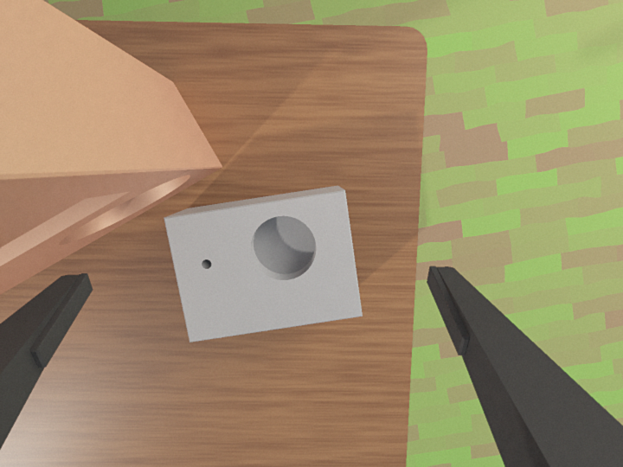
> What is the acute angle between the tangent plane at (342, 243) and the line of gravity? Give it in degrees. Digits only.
90
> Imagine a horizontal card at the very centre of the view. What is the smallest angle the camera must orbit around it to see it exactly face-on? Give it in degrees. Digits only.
9
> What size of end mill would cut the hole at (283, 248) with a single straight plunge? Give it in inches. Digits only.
1
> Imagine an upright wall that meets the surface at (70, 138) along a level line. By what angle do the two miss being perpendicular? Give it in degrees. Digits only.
90
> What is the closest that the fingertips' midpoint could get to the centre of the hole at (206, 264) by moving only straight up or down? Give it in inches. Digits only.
1
